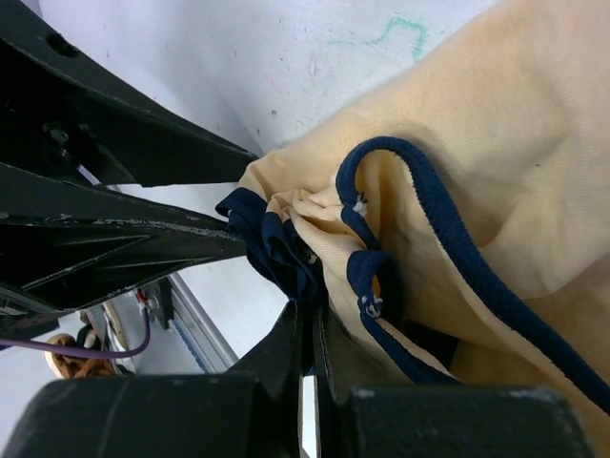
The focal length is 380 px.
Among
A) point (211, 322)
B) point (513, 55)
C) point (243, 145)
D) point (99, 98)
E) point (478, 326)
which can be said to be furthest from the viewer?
point (211, 322)

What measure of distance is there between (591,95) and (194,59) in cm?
17.1

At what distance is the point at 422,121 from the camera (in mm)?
89

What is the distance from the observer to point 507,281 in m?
0.086

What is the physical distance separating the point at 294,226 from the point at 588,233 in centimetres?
7.6

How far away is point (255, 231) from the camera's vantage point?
0.132 metres

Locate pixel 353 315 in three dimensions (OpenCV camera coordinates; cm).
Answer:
(1.1, 2.2, 10.2)

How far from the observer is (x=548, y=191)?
0.074 metres

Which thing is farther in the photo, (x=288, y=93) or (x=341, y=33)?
(x=288, y=93)

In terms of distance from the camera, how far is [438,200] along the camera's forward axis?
84 millimetres

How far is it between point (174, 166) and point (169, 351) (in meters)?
0.328

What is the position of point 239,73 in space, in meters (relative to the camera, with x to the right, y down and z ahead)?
(-0.031, -0.068, 0.157)

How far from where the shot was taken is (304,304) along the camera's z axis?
125mm

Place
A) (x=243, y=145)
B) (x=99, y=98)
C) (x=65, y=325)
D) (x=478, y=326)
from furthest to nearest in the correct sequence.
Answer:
(x=65, y=325), (x=243, y=145), (x=99, y=98), (x=478, y=326)

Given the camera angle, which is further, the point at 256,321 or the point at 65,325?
the point at 65,325

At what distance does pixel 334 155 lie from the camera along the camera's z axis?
116 mm

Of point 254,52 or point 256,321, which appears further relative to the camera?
point 256,321

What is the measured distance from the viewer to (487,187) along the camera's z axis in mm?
84

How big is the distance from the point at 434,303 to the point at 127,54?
0.265 m

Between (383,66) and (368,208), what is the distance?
1.54 inches

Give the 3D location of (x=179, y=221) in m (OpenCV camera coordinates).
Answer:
(-0.045, -0.004, 0.126)

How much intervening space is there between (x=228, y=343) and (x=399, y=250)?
0.671ft

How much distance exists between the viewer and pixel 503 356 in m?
0.095
